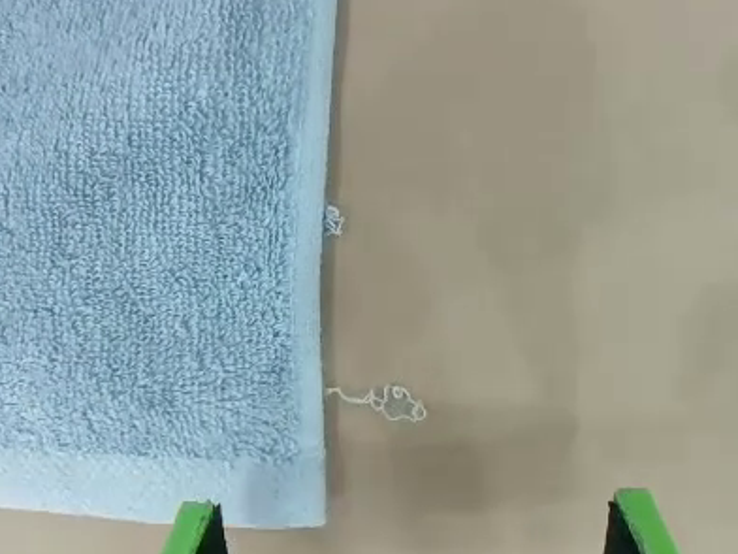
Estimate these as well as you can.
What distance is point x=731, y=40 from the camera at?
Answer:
Looks like 5.4 in.
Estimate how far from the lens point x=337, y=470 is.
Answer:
Somewhere near 6.3 in.
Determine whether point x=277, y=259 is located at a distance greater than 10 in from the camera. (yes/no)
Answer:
no
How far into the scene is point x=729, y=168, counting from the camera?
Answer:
Somewhere near 5.7 in.
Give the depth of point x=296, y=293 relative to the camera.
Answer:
I'd estimate 5.9 in.
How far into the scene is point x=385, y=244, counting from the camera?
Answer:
Somewhere near 5.8 in.
